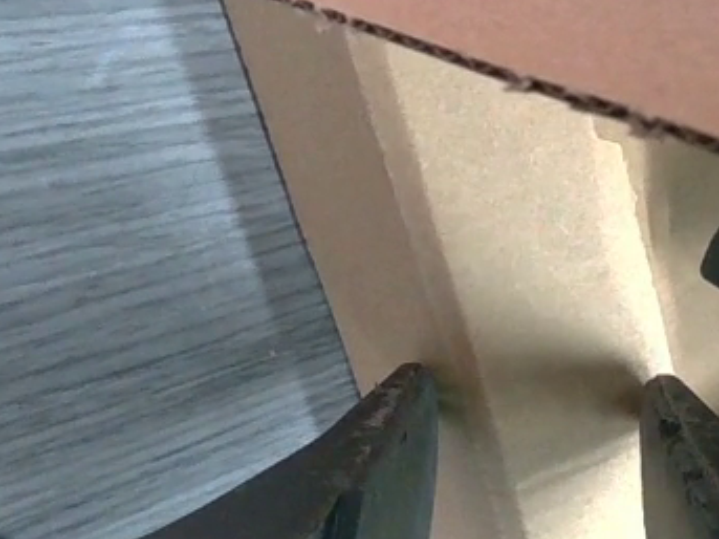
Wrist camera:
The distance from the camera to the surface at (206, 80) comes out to 15 centimetres.
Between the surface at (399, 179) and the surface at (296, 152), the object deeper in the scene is the surface at (296, 152).
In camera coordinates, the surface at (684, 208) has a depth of 20 centimetres.
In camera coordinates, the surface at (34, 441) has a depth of 15 centimetres.
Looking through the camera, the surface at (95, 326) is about 15 centimetres away.
